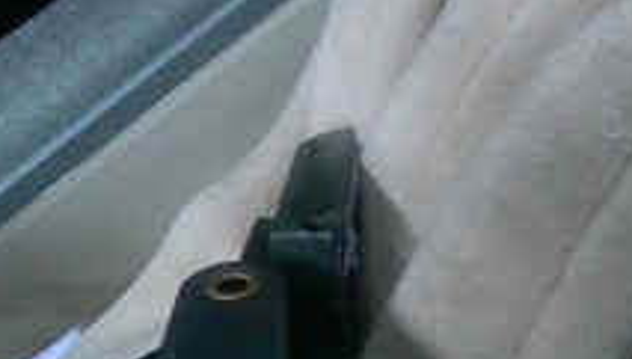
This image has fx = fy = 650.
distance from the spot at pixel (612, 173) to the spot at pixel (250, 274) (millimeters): 41
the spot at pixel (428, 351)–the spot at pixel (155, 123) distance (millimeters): 159
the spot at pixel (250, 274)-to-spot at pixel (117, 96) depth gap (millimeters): 129
